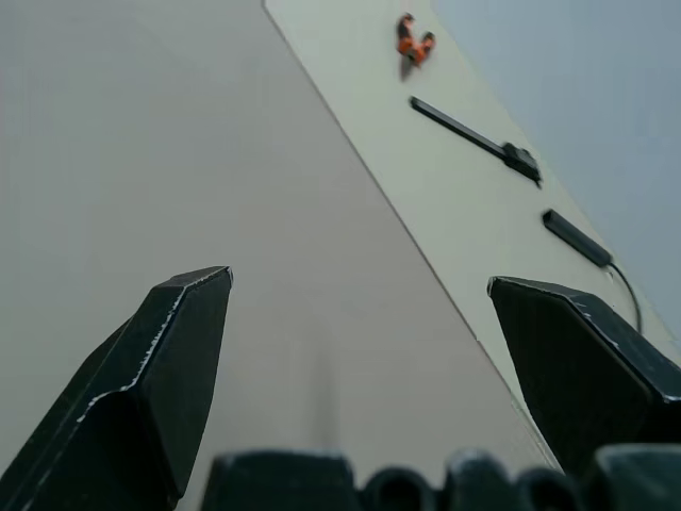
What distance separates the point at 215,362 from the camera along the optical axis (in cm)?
9.0

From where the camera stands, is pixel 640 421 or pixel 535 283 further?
pixel 535 283

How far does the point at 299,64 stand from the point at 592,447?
0.367 metres

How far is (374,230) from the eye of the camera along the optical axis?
30.2 centimetres

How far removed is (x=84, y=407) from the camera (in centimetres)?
5.4

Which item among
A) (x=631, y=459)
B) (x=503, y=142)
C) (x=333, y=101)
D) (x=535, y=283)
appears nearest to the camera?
(x=631, y=459)

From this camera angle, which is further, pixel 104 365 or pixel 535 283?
pixel 535 283

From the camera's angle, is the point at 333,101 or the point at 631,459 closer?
the point at 631,459

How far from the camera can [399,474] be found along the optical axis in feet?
0.186

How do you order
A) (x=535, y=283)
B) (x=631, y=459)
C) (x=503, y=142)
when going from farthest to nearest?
(x=503, y=142) > (x=535, y=283) > (x=631, y=459)

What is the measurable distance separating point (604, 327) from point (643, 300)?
1.939 feet

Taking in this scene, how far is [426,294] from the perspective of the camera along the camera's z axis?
0.990 feet

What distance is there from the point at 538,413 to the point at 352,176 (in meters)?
0.260

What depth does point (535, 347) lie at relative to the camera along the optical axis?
0.272 ft

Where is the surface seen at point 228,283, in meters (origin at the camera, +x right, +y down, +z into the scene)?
(-0.027, 0.007, 0.104)

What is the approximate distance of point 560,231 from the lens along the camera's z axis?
48.2 centimetres

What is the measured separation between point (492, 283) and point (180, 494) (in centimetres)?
8.0

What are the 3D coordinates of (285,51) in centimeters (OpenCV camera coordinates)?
(-4.4, -17.7, 36.8)

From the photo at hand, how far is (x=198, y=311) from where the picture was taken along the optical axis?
0.077 metres

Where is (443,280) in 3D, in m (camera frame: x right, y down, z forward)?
(0.080, 0.020, 0.317)

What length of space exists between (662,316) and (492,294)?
57.0 cm

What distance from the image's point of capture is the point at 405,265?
0.304 metres

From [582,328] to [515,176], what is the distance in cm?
48.7
